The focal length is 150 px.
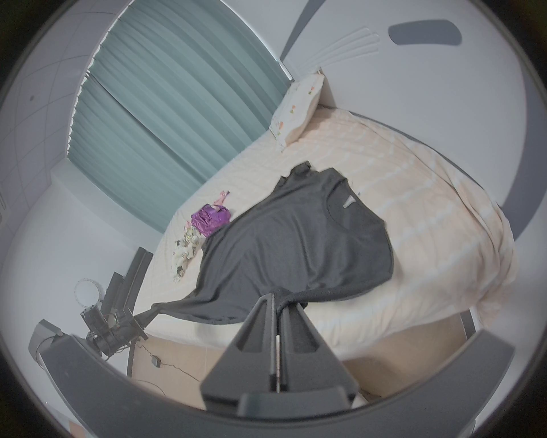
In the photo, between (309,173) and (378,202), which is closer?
(378,202)

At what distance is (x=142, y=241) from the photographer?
217.7 centimetres

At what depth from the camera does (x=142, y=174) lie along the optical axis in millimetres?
1639

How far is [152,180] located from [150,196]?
0.33 m

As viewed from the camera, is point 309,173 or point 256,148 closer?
point 309,173

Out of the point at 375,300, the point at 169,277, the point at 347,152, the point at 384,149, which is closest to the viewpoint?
the point at 375,300

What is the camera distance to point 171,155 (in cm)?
155.7

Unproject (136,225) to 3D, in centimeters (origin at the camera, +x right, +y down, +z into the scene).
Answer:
(-252.1, 12.0, 213.5)

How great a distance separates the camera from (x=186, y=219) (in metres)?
1.15

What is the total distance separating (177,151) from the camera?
1.54 meters

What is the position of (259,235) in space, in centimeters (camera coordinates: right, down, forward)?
(-4.0, 4.8, 44.3)

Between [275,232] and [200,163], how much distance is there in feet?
5.74

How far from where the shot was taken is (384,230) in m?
0.23

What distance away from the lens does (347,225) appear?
11.28 inches

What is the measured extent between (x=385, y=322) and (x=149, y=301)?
1.24 m

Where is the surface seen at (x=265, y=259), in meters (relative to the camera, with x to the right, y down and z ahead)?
(-0.018, 0.103, 0.373)

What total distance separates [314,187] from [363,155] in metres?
0.18

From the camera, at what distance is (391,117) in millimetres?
280

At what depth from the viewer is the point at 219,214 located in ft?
2.00

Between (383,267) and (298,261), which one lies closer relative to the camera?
(383,267)

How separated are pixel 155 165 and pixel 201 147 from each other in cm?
72.8

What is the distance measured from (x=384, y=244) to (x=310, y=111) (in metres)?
0.67

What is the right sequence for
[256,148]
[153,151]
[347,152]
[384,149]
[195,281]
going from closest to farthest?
[384,149] → [347,152] → [195,281] → [256,148] → [153,151]
